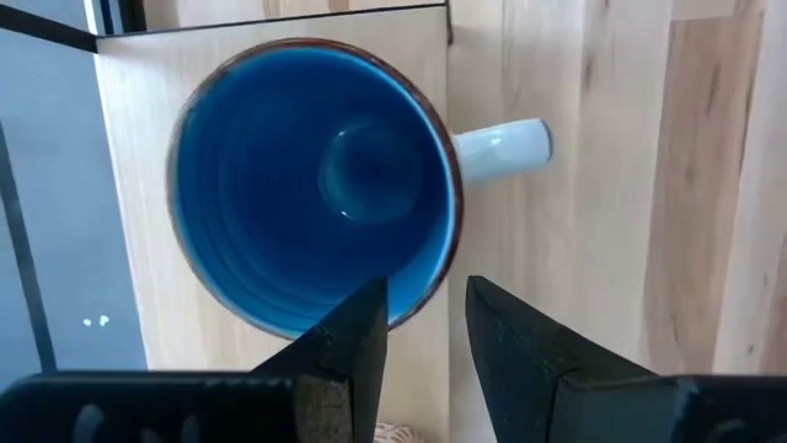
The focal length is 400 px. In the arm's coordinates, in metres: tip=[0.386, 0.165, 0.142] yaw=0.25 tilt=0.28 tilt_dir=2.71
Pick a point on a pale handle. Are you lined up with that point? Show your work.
Pale handle: pixel (504, 149)
Where the gripper would land: (464, 215)
Gap right in the picture ≈ 0.018 m
Gap up in the picture ≈ 0.040 m
Picture right, in the arm's axes = (cos(yaw), sin(yaw)) = (cos(0.25), sin(0.25)) = (0.969, 0.247)
Picture up, in the arm's axes = (-sin(yaw), cos(yaw)) = (-0.247, 0.969)
Move = gap right * picture right + gap up * picture up = 0.018 * (0.969, 0.247) + 0.040 * (-0.247, 0.969) = (0.008, 0.043) m
Goal = tip + move = (0.386, 0.165) + (0.008, 0.043) = (0.394, 0.208) m
Distance to move = sqrt(0.008^2 + 0.043^2) = 0.044 m
Lined up (within 0.02 m)? 0.044 >= 0.02, so no
